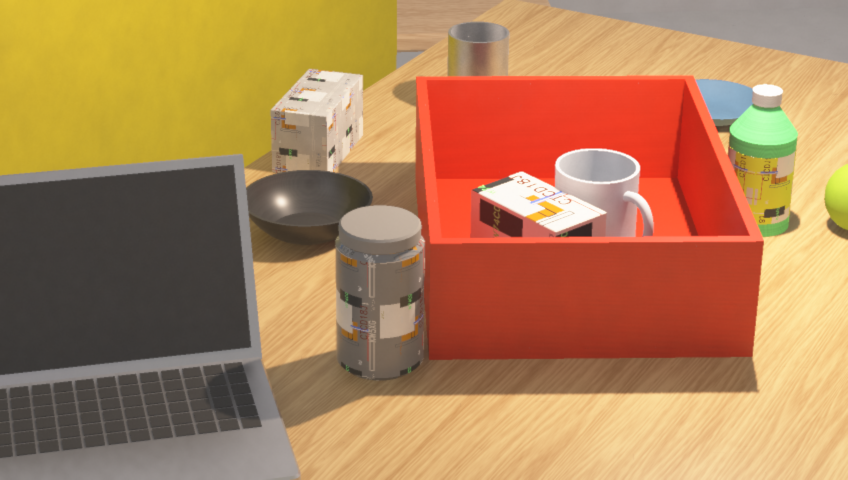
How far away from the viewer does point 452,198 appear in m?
2.088

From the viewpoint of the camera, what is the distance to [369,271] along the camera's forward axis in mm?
1695

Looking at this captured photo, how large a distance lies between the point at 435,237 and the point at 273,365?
191 mm

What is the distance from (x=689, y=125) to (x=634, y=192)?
173 millimetres

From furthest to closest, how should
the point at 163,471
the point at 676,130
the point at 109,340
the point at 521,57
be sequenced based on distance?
1. the point at 521,57
2. the point at 676,130
3. the point at 109,340
4. the point at 163,471

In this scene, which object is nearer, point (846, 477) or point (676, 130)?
point (846, 477)

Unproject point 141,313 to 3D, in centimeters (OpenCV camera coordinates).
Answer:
(-25.3, 6.6, 173.8)

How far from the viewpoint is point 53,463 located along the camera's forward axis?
63.09 inches

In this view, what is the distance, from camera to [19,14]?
204.1cm

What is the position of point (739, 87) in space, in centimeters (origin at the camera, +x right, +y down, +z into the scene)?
(38.0, -18.4, 233.7)

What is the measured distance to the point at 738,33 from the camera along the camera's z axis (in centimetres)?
433.8

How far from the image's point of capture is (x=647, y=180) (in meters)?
2.135

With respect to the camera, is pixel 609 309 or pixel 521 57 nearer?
pixel 609 309

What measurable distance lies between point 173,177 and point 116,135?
0.524 meters

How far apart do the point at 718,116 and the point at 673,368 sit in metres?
0.596

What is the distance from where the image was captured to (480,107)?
2.096 meters

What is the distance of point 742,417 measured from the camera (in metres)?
1.701
